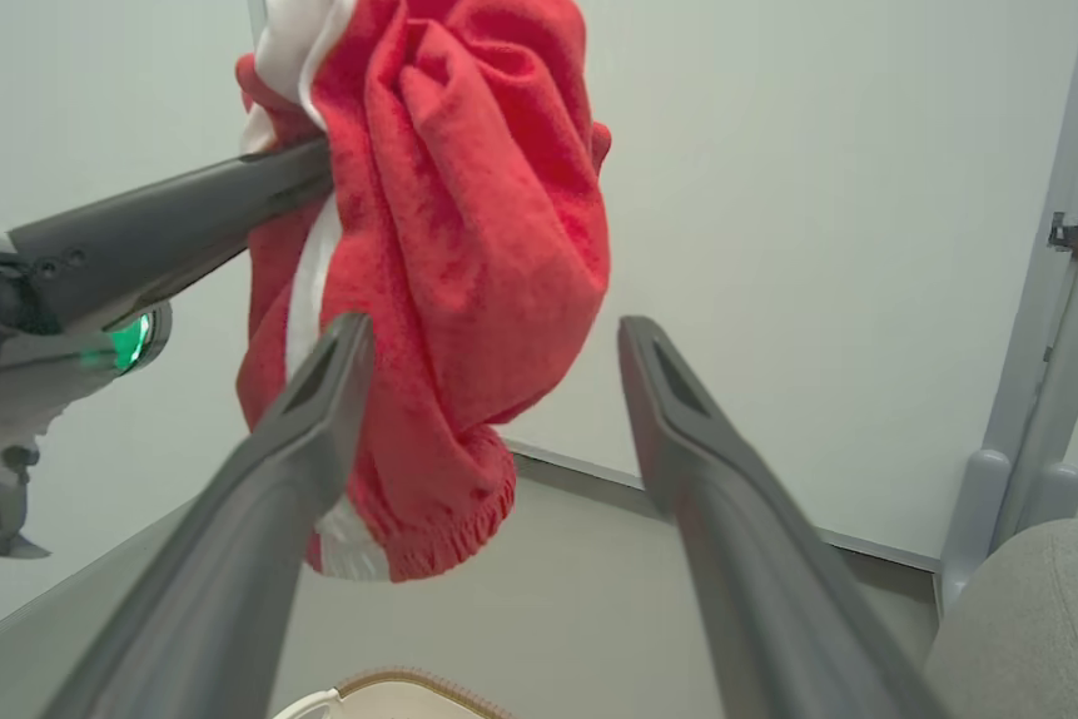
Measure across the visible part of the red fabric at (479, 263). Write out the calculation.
True size ≈ 6.4 cm
Edges: (331, 269), (608, 258)
Apparent size = sqrt((608 - 331)^2 + (269 - 258)^2) = 277 px
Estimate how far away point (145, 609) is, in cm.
6.0
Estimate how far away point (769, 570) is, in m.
0.06
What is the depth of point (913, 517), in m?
0.71
